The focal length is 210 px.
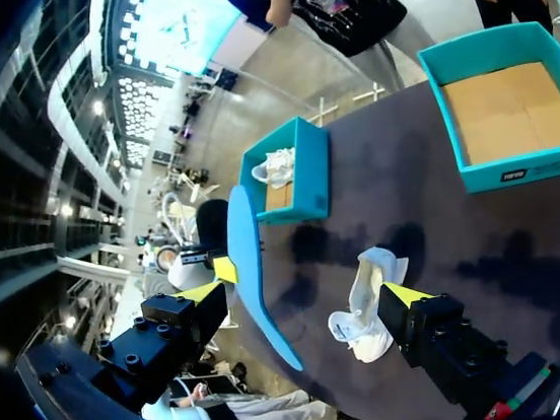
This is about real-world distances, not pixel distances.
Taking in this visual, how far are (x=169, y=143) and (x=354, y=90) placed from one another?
251.46 inches

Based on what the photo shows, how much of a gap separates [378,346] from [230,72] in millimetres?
6194

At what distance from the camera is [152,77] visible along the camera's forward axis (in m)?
5.04

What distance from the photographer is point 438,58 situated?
0.930 ft

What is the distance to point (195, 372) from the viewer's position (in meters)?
2.53

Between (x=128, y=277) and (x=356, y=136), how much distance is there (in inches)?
276.65

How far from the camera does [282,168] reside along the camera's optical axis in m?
0.73

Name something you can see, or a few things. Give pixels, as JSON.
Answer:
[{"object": "sneaker", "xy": [364, 309]}]

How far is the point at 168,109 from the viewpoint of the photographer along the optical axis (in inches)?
232.72

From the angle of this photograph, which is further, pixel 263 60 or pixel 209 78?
pixel 209 78

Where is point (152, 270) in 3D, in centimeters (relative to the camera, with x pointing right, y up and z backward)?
(-201.7, -93.2, -283.0)

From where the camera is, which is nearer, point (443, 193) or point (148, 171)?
point (443, 193)

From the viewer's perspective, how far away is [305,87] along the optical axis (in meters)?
2.28

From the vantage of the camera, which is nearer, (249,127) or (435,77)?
(435,77)

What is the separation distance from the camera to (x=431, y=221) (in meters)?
0.38

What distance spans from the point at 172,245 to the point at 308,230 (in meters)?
3.13

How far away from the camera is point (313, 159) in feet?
2.07

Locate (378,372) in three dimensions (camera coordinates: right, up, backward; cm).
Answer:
(23.8, -42.3, -38.6)
